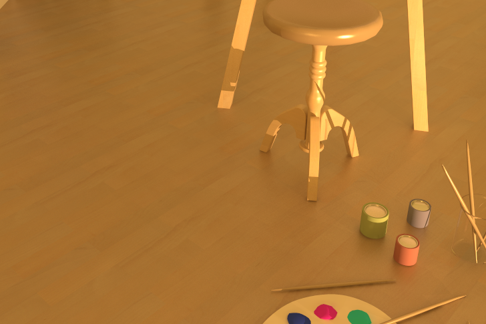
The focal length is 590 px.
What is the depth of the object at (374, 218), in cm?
166.7
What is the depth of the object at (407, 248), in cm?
157.0
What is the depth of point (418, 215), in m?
1.676
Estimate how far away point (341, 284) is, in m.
1.489
